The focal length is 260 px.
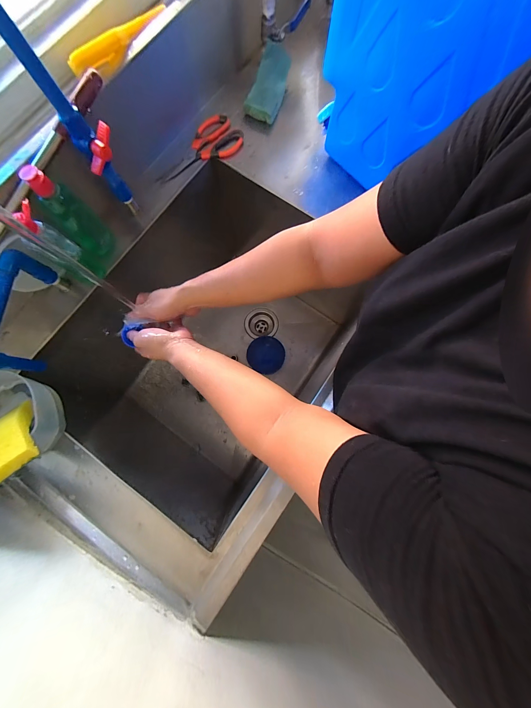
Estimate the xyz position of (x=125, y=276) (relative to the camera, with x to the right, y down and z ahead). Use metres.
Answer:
(-0.442, -0.243, 0.812)

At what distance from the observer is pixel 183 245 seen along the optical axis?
840 mm

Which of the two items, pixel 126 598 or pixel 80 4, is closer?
pixel 126 598

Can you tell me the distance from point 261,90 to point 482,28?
44.2 centimetres

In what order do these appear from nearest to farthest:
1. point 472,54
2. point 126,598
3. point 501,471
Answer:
point 501,471, point 472,54, point 126,598

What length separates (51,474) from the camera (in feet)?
1.412

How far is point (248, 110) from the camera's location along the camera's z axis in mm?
566

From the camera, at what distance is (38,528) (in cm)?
39.5

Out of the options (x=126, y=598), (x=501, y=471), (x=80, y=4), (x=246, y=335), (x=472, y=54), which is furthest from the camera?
(x=246, y=335)

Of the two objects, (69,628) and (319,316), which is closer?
(69,628)

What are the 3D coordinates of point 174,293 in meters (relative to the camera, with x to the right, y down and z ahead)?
(-0.147, -0.097, 0.417)

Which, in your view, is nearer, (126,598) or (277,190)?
(126,598)

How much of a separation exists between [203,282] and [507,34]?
16.46 inches

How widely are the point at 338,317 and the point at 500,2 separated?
662 millimetres

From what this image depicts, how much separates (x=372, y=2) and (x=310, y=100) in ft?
1.038

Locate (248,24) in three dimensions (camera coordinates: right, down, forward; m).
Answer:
(-0.035, -0.677, 0.530)

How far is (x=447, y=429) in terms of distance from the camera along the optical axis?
158mm

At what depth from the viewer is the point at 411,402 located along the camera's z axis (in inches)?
7.44

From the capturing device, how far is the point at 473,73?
292mm

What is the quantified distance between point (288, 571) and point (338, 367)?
0.662 metres

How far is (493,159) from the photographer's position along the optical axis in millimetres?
168

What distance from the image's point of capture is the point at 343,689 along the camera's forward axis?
438 mm

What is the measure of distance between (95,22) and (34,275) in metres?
0.439
